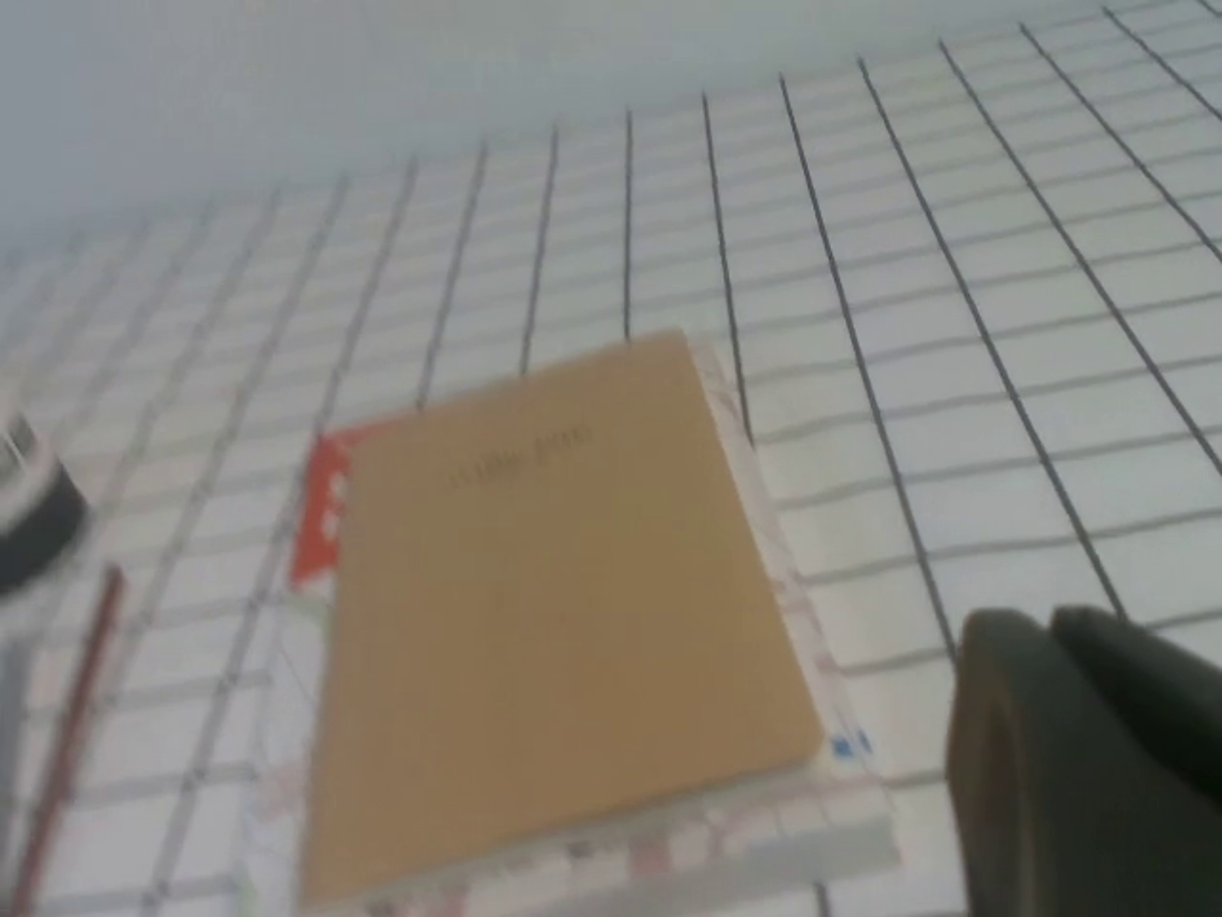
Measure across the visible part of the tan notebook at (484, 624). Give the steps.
Real size ≈ 13.6 cm
Edges: (329, 672), (753, 543)
Size in pixels = sqrt((753 - 329)^2 + (672 - 543)^2) = 443 px
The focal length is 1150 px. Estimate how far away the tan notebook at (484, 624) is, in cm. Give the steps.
Depth = focal length * real size / size in pixels = 1150 * 13.6 / 443 = 35.3 cm
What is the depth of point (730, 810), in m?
0.282
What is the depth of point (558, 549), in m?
0.363
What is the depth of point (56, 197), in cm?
78.7
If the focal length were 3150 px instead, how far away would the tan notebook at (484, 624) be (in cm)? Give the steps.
Depth = focal length * real size / size in pixels = 3150 * 13.6 / 443 = 96.7 cm
